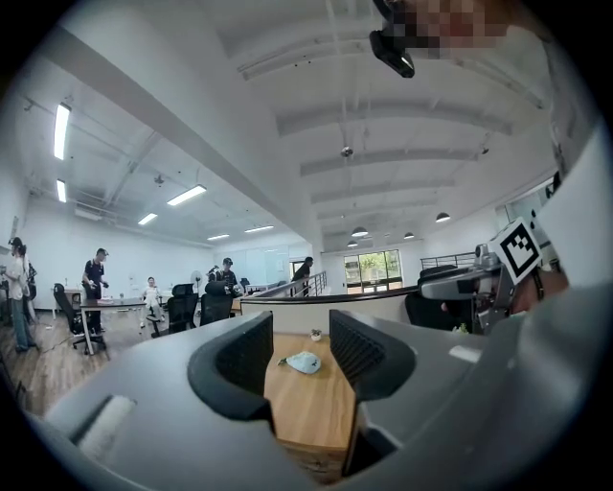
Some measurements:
At what distance from the camera does the point at column 236, row 153 appear?
A: 1.2 metres
B: 0.5 metres
C: 0.2 metres
D: 2.6 metres
A
Straight-line distance, the point at column 229, row 127 to the point at column 308, row 241?
A: 6.0 metres
B: 2.8 metres
C: 8.9 metres
D: 4.1 metres
D
How far back from the lens is the point at column 229, row 127?
A: 2.0 metres
B: 1.0 metres
C: 0.5 metres
D: 3.9 metres
B
